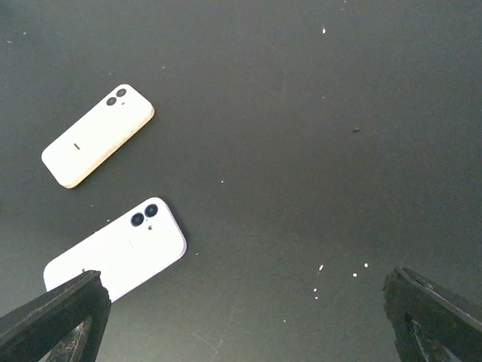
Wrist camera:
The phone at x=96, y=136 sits 378 mm from the camera.
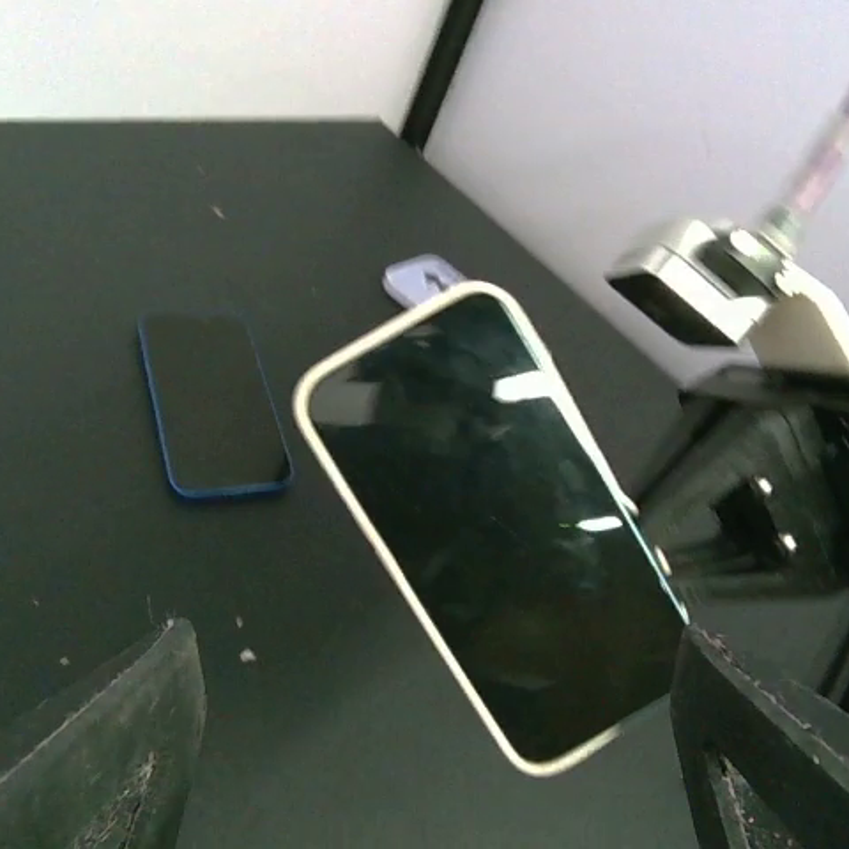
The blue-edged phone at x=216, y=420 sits 415 mm from the camera.
